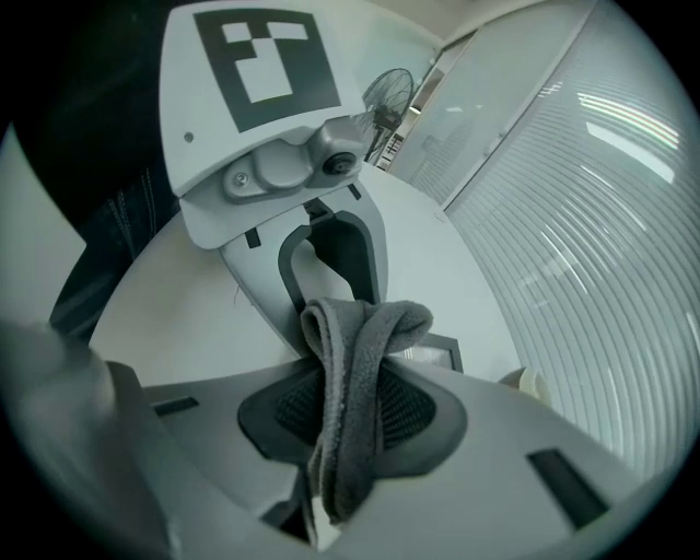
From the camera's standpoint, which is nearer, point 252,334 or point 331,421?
point 331,421

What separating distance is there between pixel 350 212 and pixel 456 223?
22.52 inches

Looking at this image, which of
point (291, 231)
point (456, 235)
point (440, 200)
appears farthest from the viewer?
point (440, 200)

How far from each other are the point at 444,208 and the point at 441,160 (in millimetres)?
345

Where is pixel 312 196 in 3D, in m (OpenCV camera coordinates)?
(-0.023, -0.043, 0.083)

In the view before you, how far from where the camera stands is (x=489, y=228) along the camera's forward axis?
15.65 inches

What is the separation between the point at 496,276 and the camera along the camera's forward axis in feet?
1.17

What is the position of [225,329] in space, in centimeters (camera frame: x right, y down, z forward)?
(-10.5, 4.4, 11.1)

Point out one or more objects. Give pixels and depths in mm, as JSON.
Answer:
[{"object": "cloth", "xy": [361, 338], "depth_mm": 88}]

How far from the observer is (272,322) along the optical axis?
0.08 m

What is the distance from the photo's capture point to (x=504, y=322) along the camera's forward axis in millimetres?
299

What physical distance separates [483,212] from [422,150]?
2.489 feet

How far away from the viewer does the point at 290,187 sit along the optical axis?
6.5cm

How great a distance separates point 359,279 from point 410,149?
137.5 cm

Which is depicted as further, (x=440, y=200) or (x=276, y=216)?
(x=440, y=200)

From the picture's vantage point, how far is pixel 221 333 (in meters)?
0.11

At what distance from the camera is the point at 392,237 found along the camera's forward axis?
280 mm

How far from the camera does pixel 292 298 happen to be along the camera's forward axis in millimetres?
85
